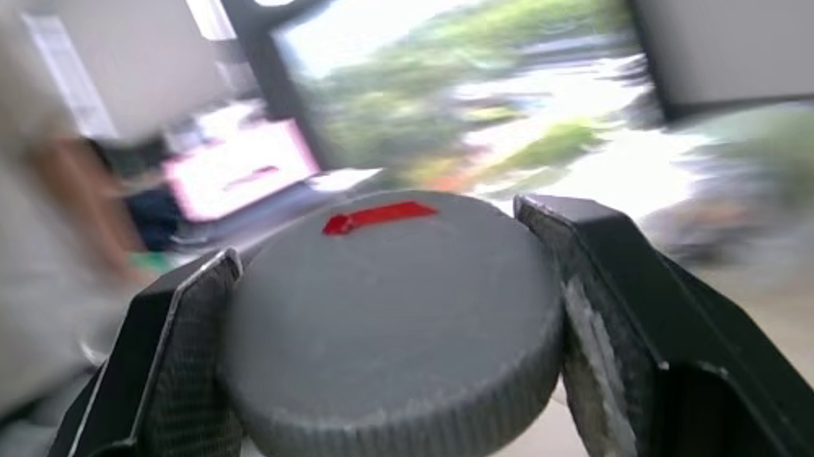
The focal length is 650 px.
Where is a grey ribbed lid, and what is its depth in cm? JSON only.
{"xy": [393, 347], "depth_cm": 7.9}
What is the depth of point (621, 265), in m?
0.070
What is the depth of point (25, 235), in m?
1.006
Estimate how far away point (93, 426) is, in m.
0.066
